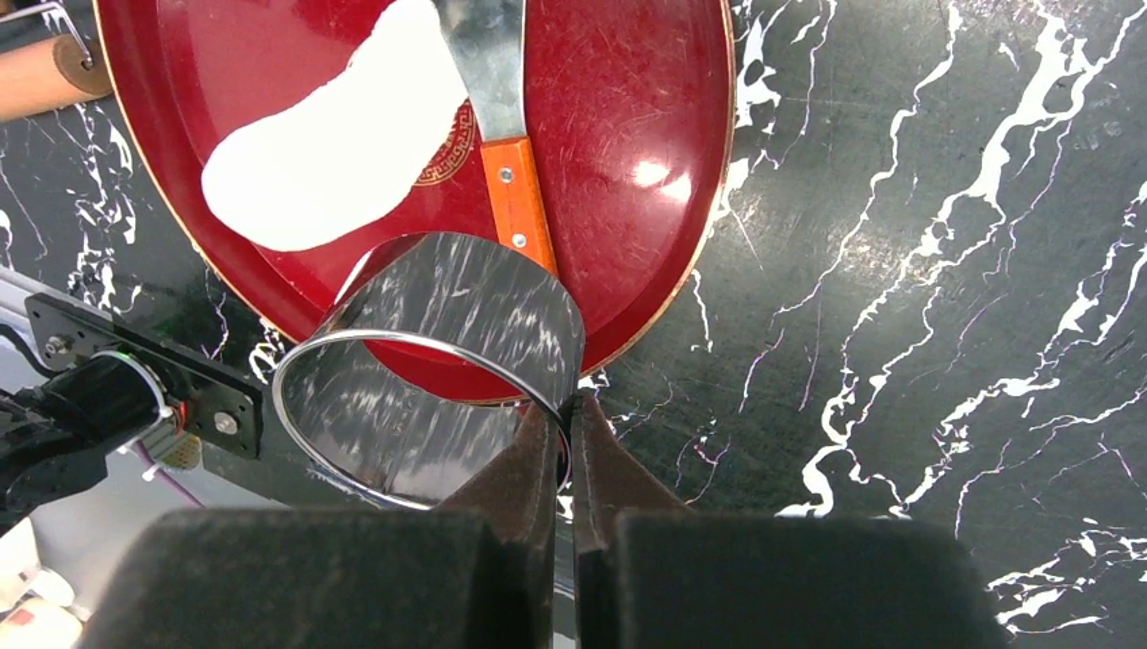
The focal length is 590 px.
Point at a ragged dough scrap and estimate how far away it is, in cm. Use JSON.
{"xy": [309, 175], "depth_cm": 30.1}
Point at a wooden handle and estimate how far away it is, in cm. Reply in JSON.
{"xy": [507, 154], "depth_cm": 25.7}
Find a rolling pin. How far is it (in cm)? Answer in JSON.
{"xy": [49, 81], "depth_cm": 29.6}
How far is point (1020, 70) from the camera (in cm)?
20.7
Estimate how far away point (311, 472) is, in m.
0.44
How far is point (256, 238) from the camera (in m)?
0.32
